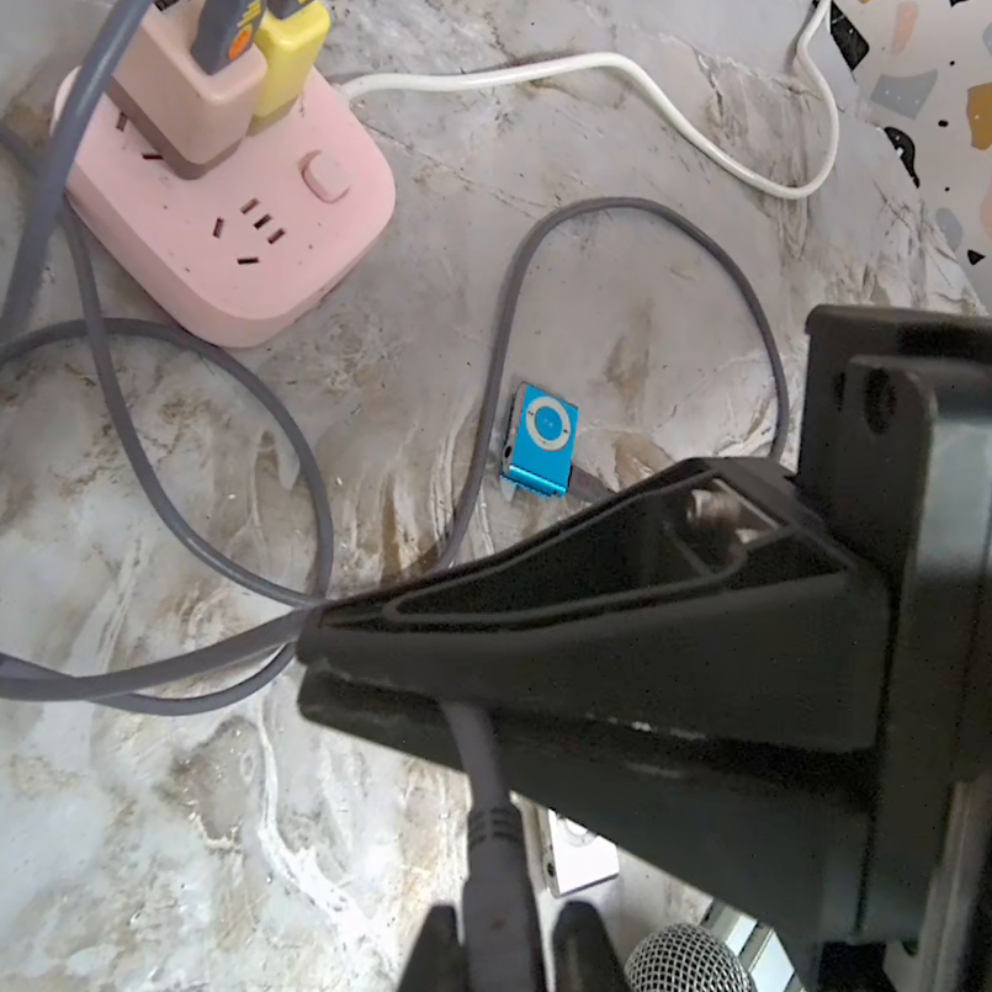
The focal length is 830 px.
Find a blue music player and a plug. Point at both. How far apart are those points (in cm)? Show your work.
Blue music player: pixel (540, 438), depth ~ 34.9 cm
Plug: pixel (507, 987), depth ~ 8.3 cm
Difference in the image plane ~ 6.4 cm
Depth difference = 34.9 - 8.3 = 26.6 cm
Distance = sqrt(difference in the image plane**2 + depth difference**2) = sqrt(6.4**2 + 26.6**2) = 27.4 cm
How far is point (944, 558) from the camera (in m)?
0.096
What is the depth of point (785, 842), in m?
0.105
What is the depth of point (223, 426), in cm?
29.4
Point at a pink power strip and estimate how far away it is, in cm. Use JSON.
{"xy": [263, 243], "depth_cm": 28.7}
